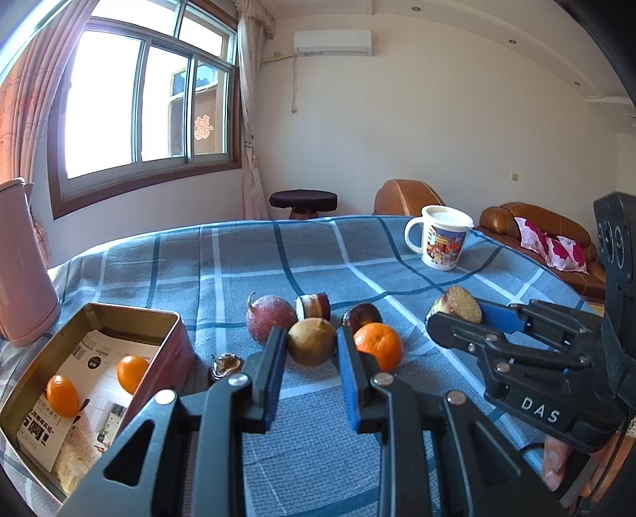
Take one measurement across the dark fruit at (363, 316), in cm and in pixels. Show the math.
Actual size ≈ 4.0 cm
Endpoints: (342, 325), (378, 310)
Size in pixels = √((378 - 342)² + (325 - 310)²) = 39 px
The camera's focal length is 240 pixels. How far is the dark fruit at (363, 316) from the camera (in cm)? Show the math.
Depth = focal length × actual size / size in pixels = 240 × 4.0 / 39 = 24.6 cm
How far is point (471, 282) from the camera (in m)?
0.351
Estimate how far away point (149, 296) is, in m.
0.287
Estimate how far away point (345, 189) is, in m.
2.392
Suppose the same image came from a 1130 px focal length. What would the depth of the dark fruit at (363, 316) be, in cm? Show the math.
Depth = focal length × actual size / size in pixels = 1130 × 4.0 / 39 = 115.9 cm
